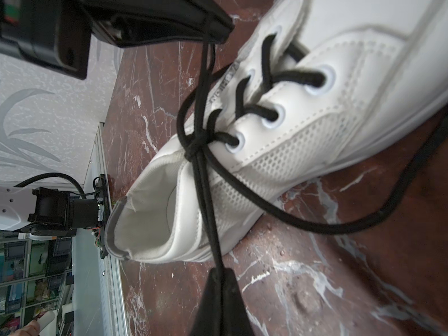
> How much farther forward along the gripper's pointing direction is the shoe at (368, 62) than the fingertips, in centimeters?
0.7 cm
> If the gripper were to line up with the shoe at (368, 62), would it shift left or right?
Right
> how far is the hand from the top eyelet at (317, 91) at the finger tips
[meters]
0.088 m
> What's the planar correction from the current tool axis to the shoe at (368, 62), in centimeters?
4.9 cm right, 8.8 cm up
